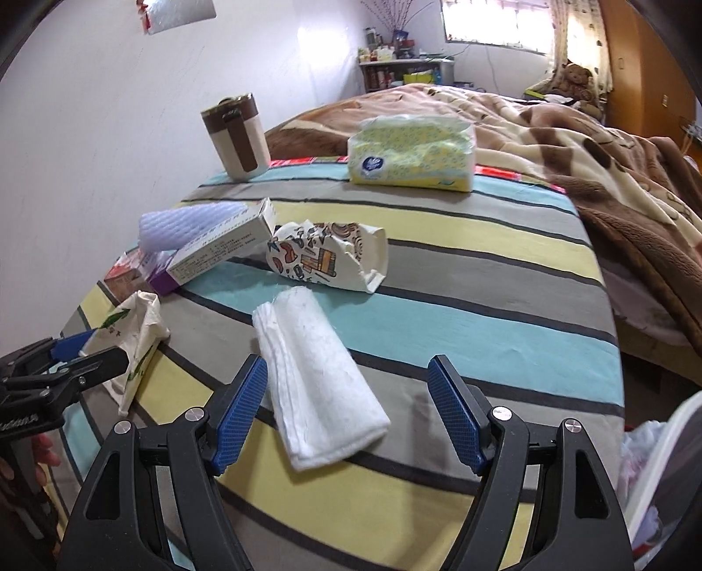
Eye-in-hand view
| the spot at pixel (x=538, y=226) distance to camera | 0.191 m |
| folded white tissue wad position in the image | (x=316, y=377) |
